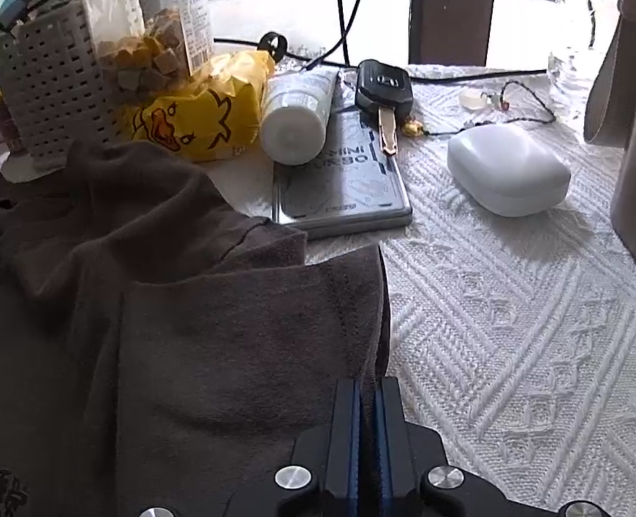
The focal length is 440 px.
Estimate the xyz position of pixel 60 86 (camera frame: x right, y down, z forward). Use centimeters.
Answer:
(-17.6, -11.6, 24.7)

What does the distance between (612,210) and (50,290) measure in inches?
10.48

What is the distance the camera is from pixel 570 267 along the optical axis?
0.552 feet

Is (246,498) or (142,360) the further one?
(142,360)

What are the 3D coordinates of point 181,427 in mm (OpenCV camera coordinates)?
(-44, 52, 128)

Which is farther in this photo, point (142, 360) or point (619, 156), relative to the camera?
point (619, 156)

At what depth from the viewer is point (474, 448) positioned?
124 mm

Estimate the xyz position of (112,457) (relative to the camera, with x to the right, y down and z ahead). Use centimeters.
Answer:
(-7.1, 6.6, 12.8)

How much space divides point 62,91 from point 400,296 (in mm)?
256

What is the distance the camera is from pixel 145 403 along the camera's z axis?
5.24 inches

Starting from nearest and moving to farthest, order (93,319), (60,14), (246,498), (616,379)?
(246,498)
(616,379)
(93,319)
(60,14)

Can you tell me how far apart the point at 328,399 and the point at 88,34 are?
0.259 meters

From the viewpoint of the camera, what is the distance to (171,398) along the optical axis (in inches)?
5.28

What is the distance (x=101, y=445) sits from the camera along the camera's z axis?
0.425ft

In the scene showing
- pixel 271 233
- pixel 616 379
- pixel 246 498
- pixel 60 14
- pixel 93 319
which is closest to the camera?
pixel 246 498

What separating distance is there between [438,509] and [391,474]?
12 millimetres

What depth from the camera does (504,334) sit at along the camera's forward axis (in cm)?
15.1

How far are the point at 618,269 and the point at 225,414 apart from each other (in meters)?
0.170

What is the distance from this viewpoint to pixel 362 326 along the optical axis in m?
0.148

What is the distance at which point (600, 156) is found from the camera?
22.0 cm

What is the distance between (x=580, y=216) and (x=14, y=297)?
0.946 feet

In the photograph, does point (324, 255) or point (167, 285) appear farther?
point (324, 255)

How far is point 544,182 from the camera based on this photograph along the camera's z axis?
180 millimetres
